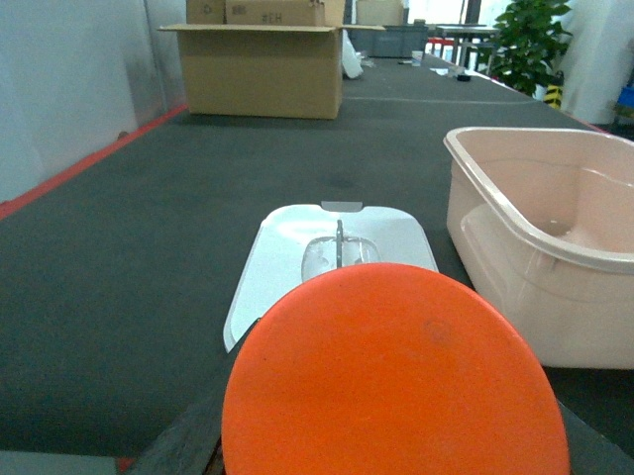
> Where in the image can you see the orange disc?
(x=396, y=380)
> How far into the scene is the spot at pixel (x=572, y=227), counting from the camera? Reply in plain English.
I'd estimate 22.3 inches.
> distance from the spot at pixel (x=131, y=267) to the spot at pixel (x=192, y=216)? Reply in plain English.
The distance is about 6.2 inches.
